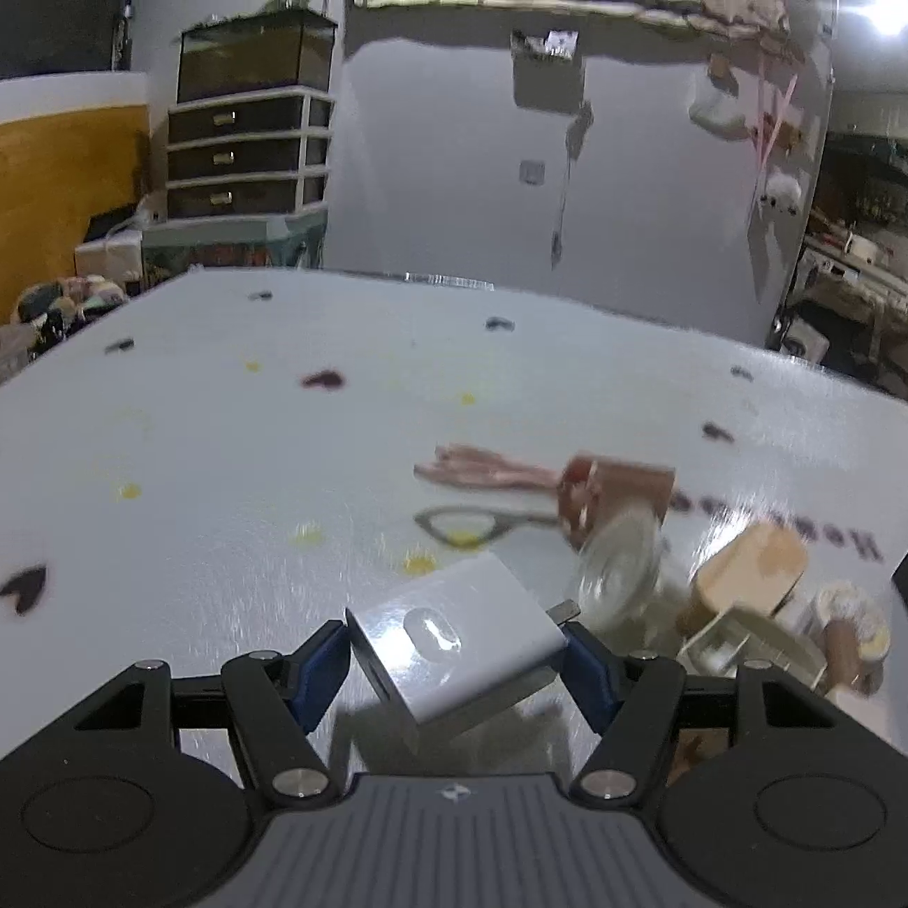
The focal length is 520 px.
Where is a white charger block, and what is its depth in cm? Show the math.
Pixel: (461, 645)
Endpoints: (423, 577), (495, 713)
Size in pixels = √((495 - 423)² + (713 - 577)²) = 154 px
Actual size ≈ 4.0 cm
Distance from the camera = focal length · actual size / size in pixels = 520 · 4.0 / 154 = 13.5 cm
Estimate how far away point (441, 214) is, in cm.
104.3
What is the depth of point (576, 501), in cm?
23.8
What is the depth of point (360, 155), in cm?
97.2
